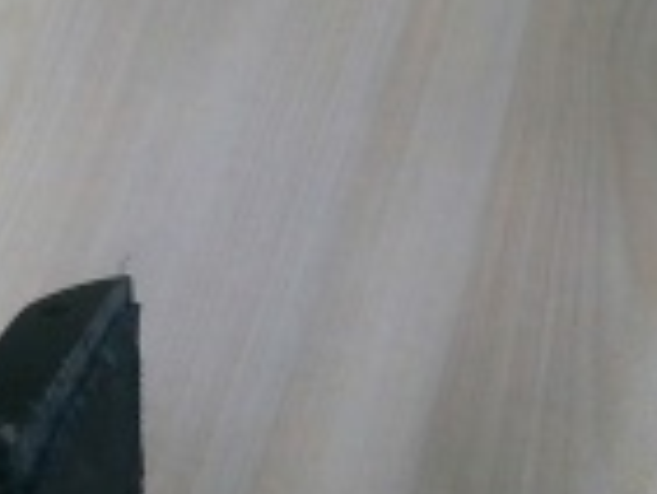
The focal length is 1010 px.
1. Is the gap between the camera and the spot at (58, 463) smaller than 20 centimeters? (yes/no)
Yes
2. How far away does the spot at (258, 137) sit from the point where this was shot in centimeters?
23.1
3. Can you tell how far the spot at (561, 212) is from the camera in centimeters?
21.3
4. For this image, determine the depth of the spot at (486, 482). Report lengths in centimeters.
18.7
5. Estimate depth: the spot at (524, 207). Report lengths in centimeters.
21.5
